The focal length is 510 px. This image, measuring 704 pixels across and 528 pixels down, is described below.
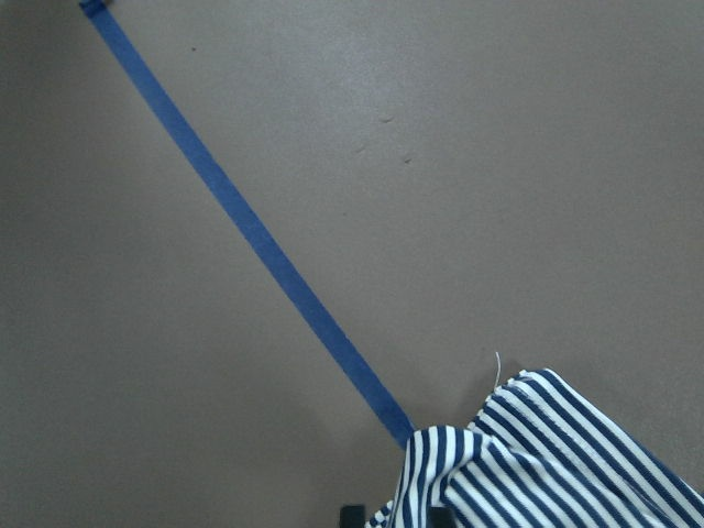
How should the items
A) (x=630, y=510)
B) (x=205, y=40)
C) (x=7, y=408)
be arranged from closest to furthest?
(x=630, y=510), (x=7, y=408), (x=205, y=40)

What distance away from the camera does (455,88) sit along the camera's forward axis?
0.237 meters

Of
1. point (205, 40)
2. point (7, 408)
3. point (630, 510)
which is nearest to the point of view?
point (630, 510)

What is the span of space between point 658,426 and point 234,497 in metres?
0.175

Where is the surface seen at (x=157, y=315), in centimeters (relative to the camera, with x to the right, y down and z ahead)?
(-8.6, 2.3, 22.3)

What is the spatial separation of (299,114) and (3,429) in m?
0.189

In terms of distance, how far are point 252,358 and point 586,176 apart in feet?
0.551

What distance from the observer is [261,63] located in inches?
9.52

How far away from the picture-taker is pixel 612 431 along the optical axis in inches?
7.82

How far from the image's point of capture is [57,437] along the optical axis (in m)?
0.216

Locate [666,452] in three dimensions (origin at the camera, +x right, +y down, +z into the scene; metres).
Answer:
(0.126, 0.077, 0.204)

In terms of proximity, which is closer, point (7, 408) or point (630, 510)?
point (630, 510)

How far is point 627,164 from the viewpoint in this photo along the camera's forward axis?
0.747 feet

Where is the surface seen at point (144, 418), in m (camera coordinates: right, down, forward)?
(-0.089, 0.066, 0.216)

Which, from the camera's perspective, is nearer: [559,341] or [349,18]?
[559,341]

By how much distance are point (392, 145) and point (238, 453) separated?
0.491ft

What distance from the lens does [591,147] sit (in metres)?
0.230

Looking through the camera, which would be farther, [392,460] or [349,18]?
[349,18]

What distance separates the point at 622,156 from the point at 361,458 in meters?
0.175

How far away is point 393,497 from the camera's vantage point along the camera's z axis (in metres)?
0.204

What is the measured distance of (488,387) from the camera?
0.688ft

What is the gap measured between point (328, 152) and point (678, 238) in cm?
15.8

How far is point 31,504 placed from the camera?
0.694 feet
